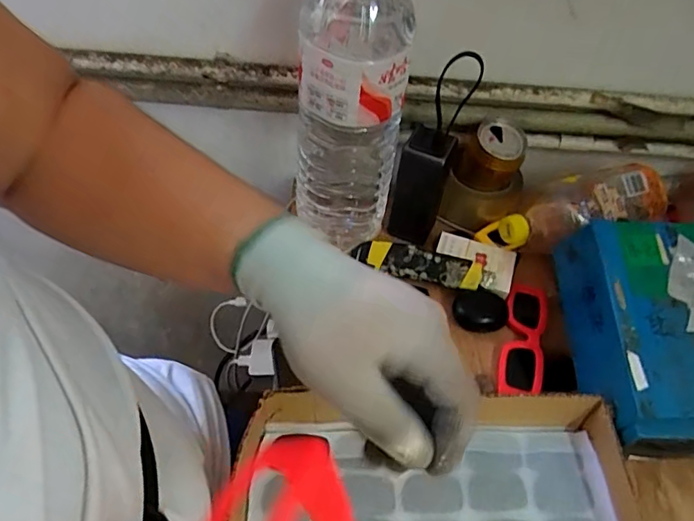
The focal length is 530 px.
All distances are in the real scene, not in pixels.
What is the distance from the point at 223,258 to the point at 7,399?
0.377ft

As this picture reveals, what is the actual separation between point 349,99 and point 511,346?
298 millimetres

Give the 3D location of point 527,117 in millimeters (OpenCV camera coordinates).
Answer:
(218, -174, 633)

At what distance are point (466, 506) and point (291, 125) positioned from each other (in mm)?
439

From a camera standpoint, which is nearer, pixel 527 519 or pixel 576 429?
pixel 527 519

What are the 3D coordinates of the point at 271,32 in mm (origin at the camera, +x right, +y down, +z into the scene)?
(-78, -233, 543)

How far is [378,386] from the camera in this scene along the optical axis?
0.256 meters

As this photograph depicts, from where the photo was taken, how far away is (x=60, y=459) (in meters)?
0.239

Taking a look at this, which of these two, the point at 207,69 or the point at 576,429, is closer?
the point at 576,429

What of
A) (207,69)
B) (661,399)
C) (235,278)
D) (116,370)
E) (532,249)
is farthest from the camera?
(532,249)

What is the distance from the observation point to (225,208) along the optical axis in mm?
297

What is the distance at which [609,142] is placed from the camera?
0.661 metres

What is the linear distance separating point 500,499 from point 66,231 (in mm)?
379

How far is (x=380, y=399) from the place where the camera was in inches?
10.05

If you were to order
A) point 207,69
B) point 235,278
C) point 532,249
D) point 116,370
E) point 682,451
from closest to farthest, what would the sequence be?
point 235,278
point 116,370
point 682,451
point 207,69
point 532,249

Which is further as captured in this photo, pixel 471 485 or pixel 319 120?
pixel 319 120

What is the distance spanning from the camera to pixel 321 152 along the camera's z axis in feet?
1.743

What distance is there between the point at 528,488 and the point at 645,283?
205mm

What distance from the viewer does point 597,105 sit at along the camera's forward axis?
62.0 centimetres

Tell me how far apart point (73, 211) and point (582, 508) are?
1.439 ft

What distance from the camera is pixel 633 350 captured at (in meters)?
0.428

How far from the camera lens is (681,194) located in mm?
738

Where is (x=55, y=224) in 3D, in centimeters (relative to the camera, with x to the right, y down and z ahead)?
(-17.5, -2.2, 32.2)
